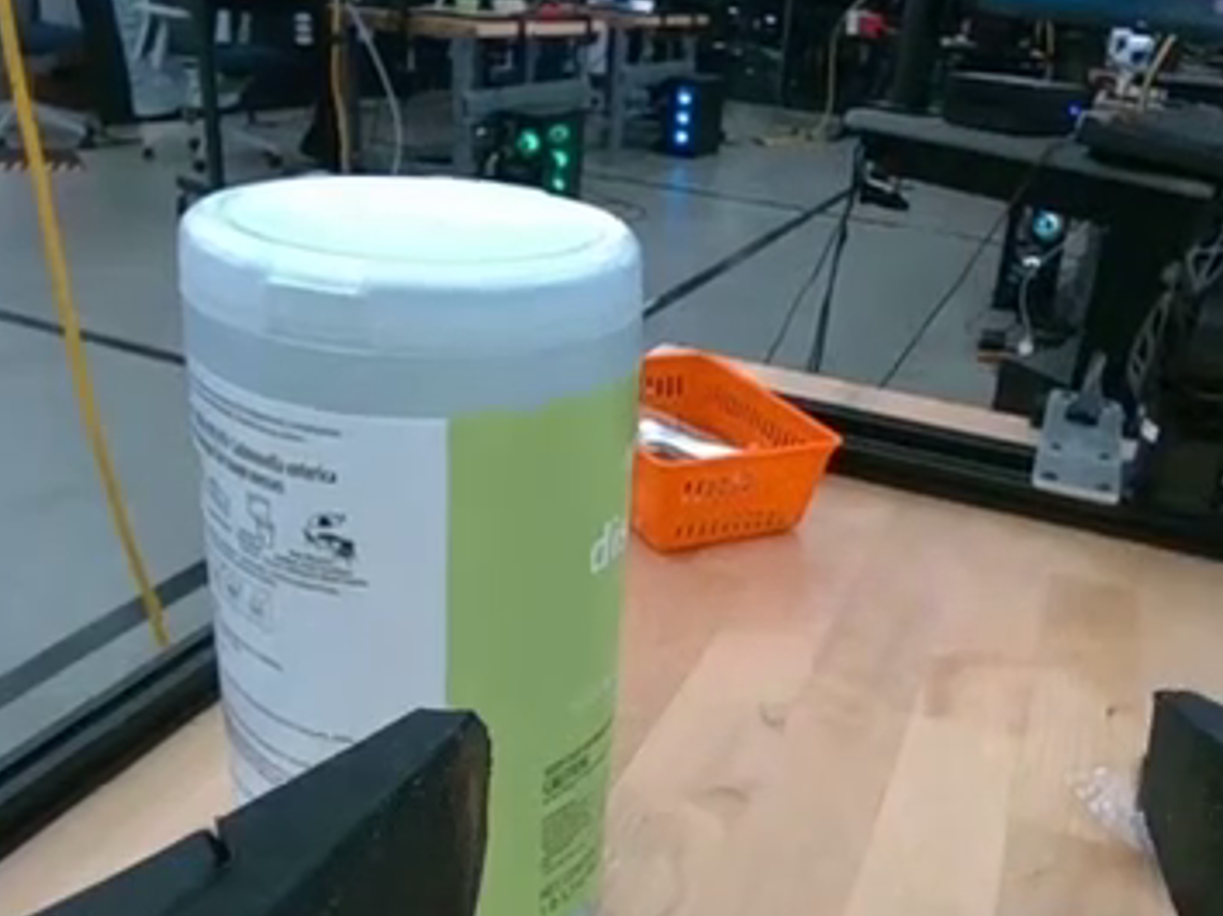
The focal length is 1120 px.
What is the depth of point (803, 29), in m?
5.184
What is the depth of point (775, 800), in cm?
41.7
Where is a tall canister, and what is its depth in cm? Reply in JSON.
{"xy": [412, 309], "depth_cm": 22.5}
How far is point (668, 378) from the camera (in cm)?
69.5
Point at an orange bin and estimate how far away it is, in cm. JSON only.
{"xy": [727, 499], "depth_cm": 58.0}
